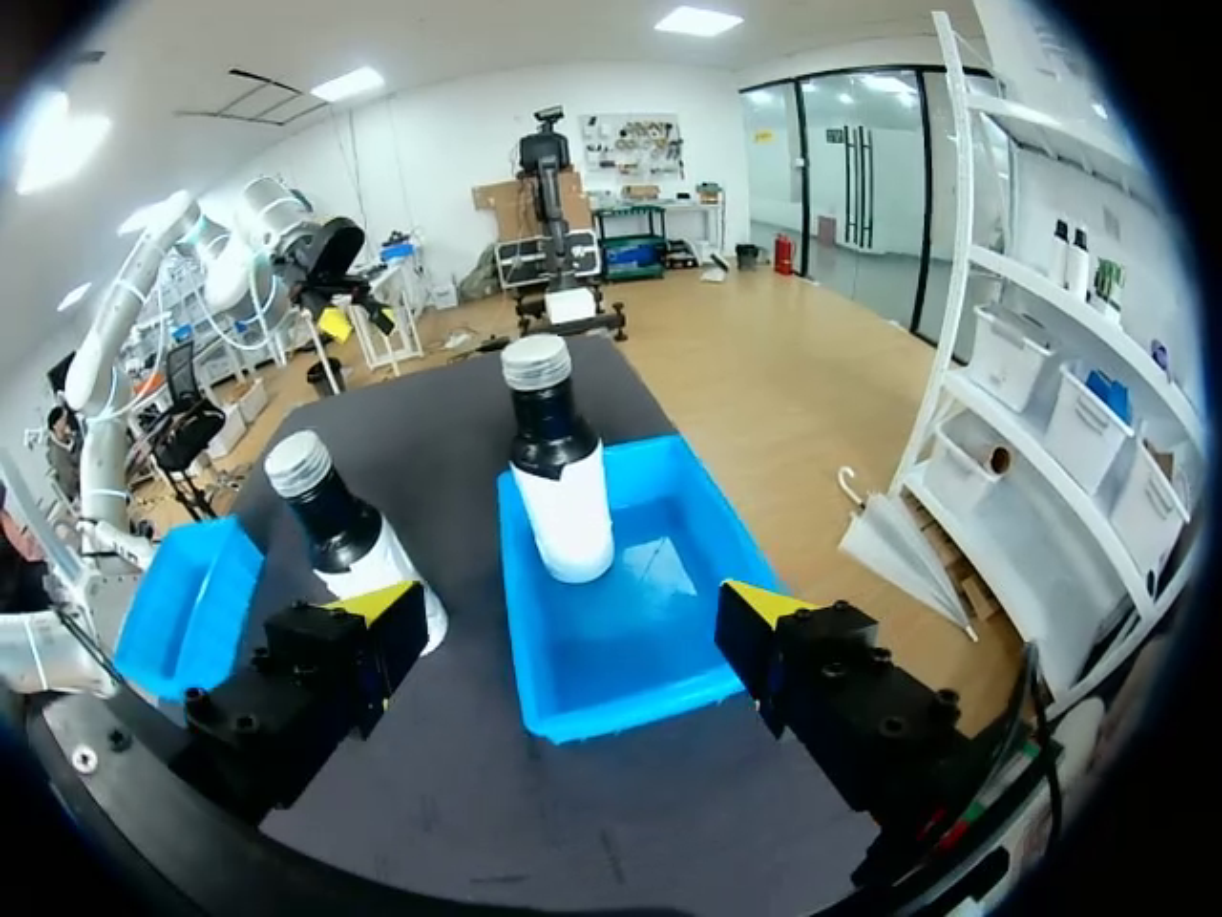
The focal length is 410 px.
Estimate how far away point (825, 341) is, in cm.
232.9
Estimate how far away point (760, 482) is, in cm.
146.0
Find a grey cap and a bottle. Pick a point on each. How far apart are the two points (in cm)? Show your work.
Grey cap: at (537, 362), depth ≈ 22.5 cm
Bottle: at (358, 554), depth ≈ 21.4 cm
Offset in the image plane ≈ 16.1 cm
Depth offset = 22.5 − 21.4 = 1.1 cm
Total distance = √(offset in the image plane² + depth offset²) = √(16.1² + 1.1²) = 16.1 cm
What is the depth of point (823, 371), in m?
2.02
